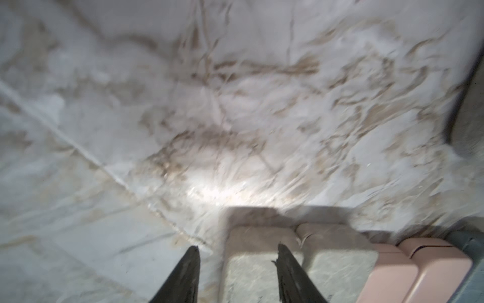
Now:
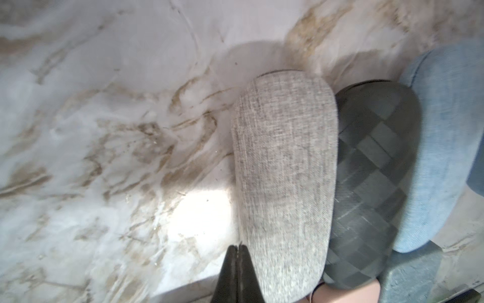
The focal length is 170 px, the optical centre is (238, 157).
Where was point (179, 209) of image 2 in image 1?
[366, 137]
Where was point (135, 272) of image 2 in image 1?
[310, 176]
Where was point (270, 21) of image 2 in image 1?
out of view
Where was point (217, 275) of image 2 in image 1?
[352, 208]
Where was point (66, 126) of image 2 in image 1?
[348, 39]
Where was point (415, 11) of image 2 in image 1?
out of view
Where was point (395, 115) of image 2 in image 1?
out of view
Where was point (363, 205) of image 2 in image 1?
out of view
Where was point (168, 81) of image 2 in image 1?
[418, 34]
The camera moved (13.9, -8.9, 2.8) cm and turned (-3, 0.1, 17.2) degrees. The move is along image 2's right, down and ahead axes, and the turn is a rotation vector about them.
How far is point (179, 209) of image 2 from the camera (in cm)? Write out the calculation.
In image 1: (366, 137)
Lens distortion: small
Corrected for the turn = (366, 137) rotated by (3, -0.1, -17.2) degrees = (354, 91)
Shift in x = 354 - 179 = 175 px
Pixels from centre = 354 - 238 = 116 px
Depth = (focal length · move right - pixels from centre · move ahead) / shift = (170 · 13.9 - 116 · 2.8) / 175 = (2363 - 324.8) / 175 = 2038.2 / 175 = 11.6 cm
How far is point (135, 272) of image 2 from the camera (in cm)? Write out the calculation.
In image 1: (310, 176)
Lens distortion: small, but non-square pixels can throw off triangulation
Depth ≈ 12.3 cm
